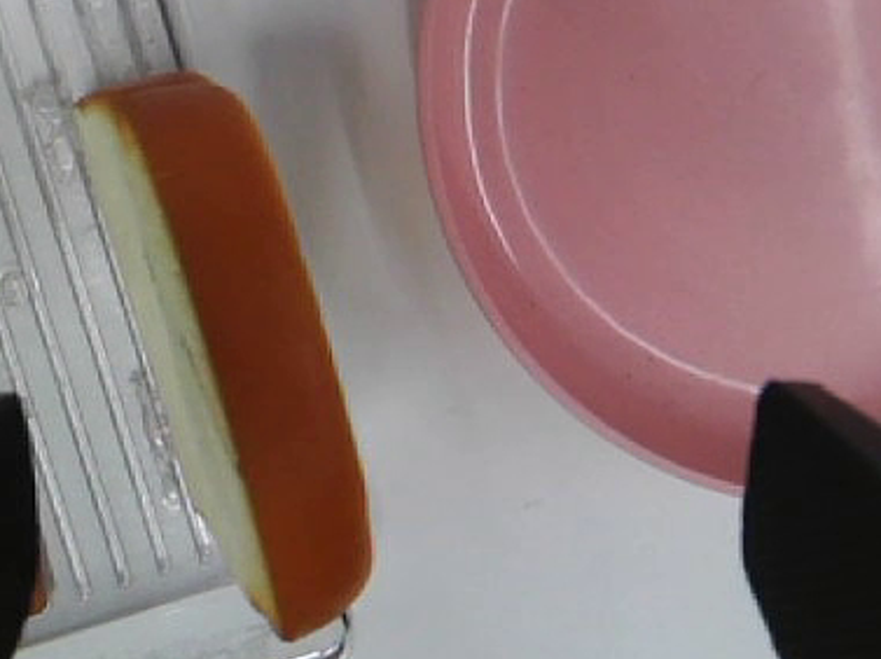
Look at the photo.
### What lateral offset do the fingertips have to make up to be aligned with the pink plate at pixel (781, 24)? [centimeters] Reply in plain English.
The left-right offset of the pink plate at pixel (781, 24) with respect to the end effector is 10.7 cm right.

### i need the depth for the pink plate at pixel (781, 24)
[centimeters] Reply in plain English.
Judging by eye, the pink plate at pixel (781, 24) is 30.4 cm from the camera.

